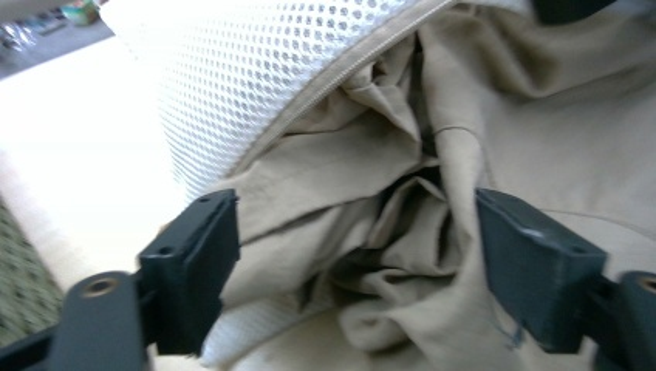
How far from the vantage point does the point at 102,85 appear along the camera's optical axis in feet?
1.107

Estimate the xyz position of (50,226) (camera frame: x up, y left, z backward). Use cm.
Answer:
(-2.9, 19.9, -23.8)

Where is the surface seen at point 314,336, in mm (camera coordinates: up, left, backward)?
(-82, 7, -184)

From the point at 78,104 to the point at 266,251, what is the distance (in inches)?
12.53

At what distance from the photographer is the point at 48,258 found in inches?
8.75

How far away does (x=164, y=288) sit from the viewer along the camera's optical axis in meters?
0.065

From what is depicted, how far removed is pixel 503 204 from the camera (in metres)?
0.085

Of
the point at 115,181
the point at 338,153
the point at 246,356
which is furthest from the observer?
the point at 115,181

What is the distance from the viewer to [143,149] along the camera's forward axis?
0.921 feet

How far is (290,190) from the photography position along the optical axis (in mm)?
121

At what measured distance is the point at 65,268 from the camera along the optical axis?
21.8 centimetres

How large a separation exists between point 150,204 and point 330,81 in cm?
20.5

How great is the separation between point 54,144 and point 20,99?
0.090 metres

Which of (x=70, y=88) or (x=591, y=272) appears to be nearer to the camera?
(x=591, y=272)

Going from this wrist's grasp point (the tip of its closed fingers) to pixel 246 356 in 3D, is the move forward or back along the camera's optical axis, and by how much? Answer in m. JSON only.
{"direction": "forward", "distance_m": 0.067}

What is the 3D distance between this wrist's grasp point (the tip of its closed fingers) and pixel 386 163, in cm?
2.6

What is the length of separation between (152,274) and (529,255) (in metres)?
0.077

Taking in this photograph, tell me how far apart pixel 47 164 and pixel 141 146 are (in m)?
0.076

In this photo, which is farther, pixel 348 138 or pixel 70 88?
pixel 70 88

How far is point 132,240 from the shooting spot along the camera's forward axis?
0.228 metres

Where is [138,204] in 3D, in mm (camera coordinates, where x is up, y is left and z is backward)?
(-14, 140, -246)

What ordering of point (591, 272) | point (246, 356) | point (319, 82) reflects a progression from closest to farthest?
point (591, 272) < point (319, 82) < point (246, 356)

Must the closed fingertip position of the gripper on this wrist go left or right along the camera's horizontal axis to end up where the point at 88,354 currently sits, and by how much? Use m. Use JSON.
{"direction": "left", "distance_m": 0.044}

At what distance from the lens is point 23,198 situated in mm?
254

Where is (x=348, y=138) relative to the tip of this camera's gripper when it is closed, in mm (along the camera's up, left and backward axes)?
(26, 2, -16)

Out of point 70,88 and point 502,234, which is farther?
point 70,88
